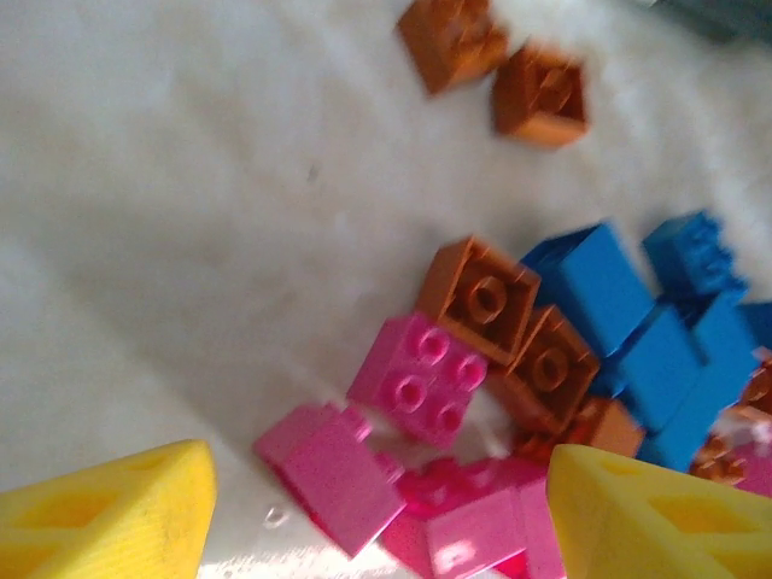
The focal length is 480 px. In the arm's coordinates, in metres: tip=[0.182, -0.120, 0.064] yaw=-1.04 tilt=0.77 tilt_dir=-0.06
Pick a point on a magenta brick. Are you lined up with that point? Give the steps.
Magenta brick: pixel (419, 374)
Where the gripper would land if lowered straight down: (320, 443)
Error right in the image: about 0.032 m
Error up in the image: about 0.017 m
Image right, in the arm's axes = (cos(yaw), sin(yaw)) = (cos(-1.04), sin(-1.04)) = (0.506, -0.862)
Image up, in the arm's axes = (-sin(yaw), cos(yaw)) = (0.862, 0.506)
Move = error right * image right + error up * image up = 0.032 * (0.506, -0.862) + 0.017 * (0.862, 0.506) = (0.031, -0.019) m
New position = tip + move = (0.182, -0.120) + (0.031, -0.019) = (0.213, -0.139) m
Length of the move = sqrt(0.031^2 + (-0.019)^2) = 0.036 m
Lined up (within 0.02 m)? 0.036 >= 0.02, so no
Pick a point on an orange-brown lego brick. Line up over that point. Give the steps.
Orange-brown lego brick: pixel (478, 294)
Where the gripper would land if lowered straight down: (320, 443)
Error right in the image: about 0.057 m
Error up in the image: about 0.044 m
Image right, in the arm's axes = (cos(yaw), sin(yaw)) = (cos(-1.04), sin(-1.04)) = (0.506, -0.862)
Image up, in the arm's axes = (-sin(yaw), cos(yaw)) = (0.862, 0.506)
Move = error right * image right + error up * image up = 0.057 * (0.506, -0.862) + 0.044 * (0.862, 0.506) = (0.067, -0.027) m
New position = tip + move = (0.182, -0.120) + (0.067, -0.027) = (0.249, -0.147) m
Length of the move = sqrt(0.067^2 + (-0.027)^2) = 0.072 m
Lined up already (within 0.02 m)? 0.072 >= 0.02, so no
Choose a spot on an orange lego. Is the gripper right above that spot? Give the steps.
Orange lego: pixel (537, 99)
Where the gripper would land if lowered straight down: (320, 443)
Error right in the image: about 0.085 m
Error up in the image: about 0.121 m
Image right, in the arm's axes = (cos(yaw), sin(yaw)) = (cos(-1.04), sin(-1.04)) = (0.506, -0.862)
Image up, in the arm's axes = (-sin(yaw), cos(yaw)) = (0.862, 0.506)
Move = error right * image right + error up * image up = 0.085 * (0.506, -0.862) + 0.121 * (0.862, 0.506) = (0.147, -0.012) m
New position = tip + move = (0.182, -0.120) + (0.147, -0.012) = (0.329, -0.132) m
Length of the move = sqrt(0.147^2 + (-0.012)^2) = 0.147 m
Lined up (within 0.02 m)? 0.147 >= 0.02, so no
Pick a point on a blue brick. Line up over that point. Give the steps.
Blue brick: pixel (591, 280)
Where the gripper would land if lowered straight down: (320, 443)
Error right in the image: about 0.095 m
Error up in the image: about 0.050 m
Image right, in the arm's axes = (cos(yaw), sin(yaw)) = (cos(-1.04), sin(-1.04)) = (0.506, -0.862)
Image up, in the arm's axes = (-sin(yaw), cos(yaw)) = (0.862, 0.506)
Move = error right * image right + error up * image up = 0.095 * (0.506, -0.862) + 0.050 * (0.862, 0.506) = (0.091, -0.057) m
New position = tip + move = (0.182, -0.120) + (0.091, -0.057) = (0.273, -0.177) m
Length of the move = sqrt(0.091^2 + (-0.057)^2) = 0.107 m
Lined up already (within 0.02 m)? 0.107 >= 0.02, so no
